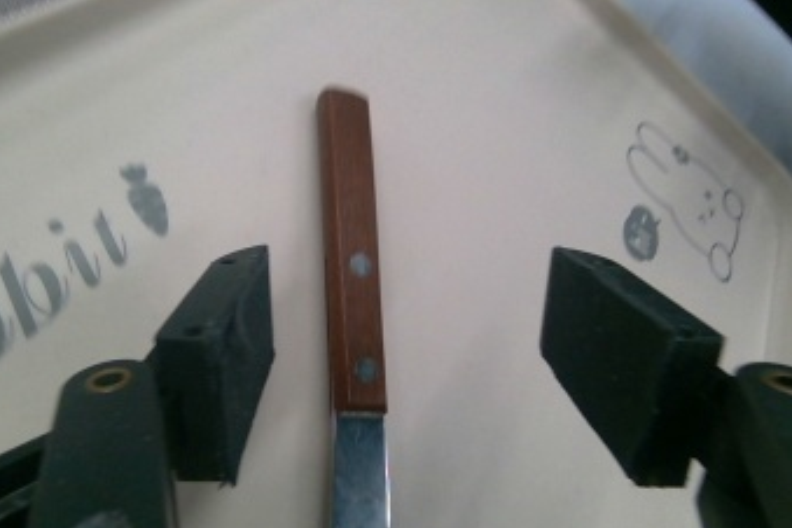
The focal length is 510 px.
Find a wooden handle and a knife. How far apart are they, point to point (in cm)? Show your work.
Wooden handle: pixel (349, 220), depth ≈ 14.1 cm
Knife: pixel (356, 346), depth ≈ 12.8 cm
Difference in the image plane ≈ 3.3 cm
Depth difference = 14.1 - 12.8 = 1.3 cm
Total distance = √(difference in the image plane² + depth difference²) = √(3.3² + 1.3²) = 3.5 cm
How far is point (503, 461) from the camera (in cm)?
14.2
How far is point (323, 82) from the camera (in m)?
0.169
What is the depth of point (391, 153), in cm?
17.0
